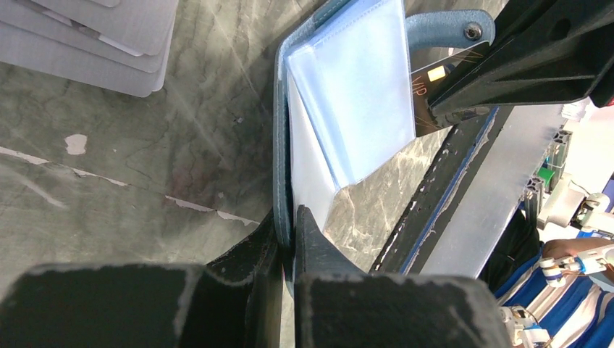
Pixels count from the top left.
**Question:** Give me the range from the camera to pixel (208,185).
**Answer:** ~14.0 centimetres

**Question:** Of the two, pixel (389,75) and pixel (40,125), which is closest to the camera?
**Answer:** pixel (40,125)

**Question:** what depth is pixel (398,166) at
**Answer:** ~25.3 centimetres

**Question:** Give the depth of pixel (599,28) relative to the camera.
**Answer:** ~14.2 centimetres

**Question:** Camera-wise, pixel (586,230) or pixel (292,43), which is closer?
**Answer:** pixel (292,43)

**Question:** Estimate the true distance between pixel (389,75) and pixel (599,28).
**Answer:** ~9.4 centimetres

